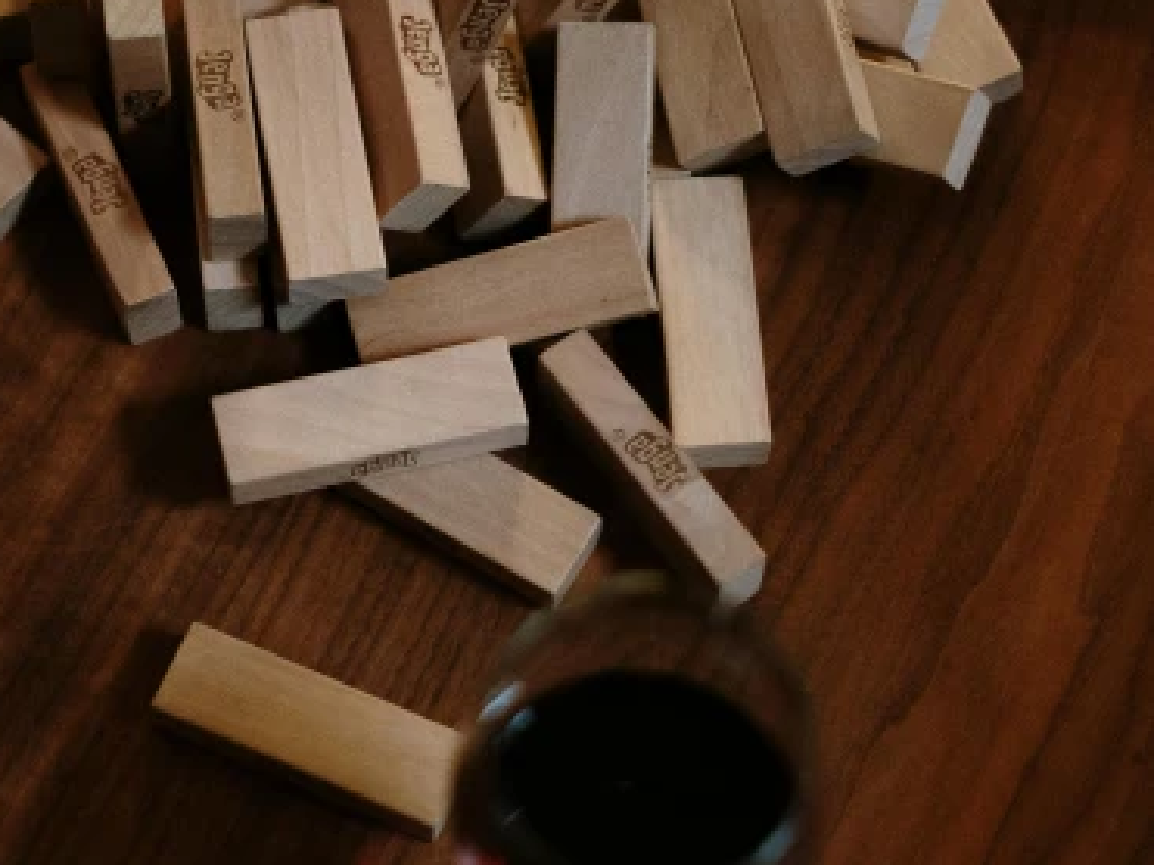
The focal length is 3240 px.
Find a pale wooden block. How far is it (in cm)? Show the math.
Pixel: (368, 421)
Edge pixels: (219, 449), (521, 390)
Apparent size = sqrt((521 - 219)^2 + (449 - 390)^2) = 308 px
Actual size ≈ 7.9 cm
Depth = focal length * actual size / apparent size = 3240 * 7.9 / 308 = 83.1 cm
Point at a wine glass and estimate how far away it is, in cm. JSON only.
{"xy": [626, 854], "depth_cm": 70.7}
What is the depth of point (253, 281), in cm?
84.8
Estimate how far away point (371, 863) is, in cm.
78.7
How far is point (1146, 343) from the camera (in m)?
0.865
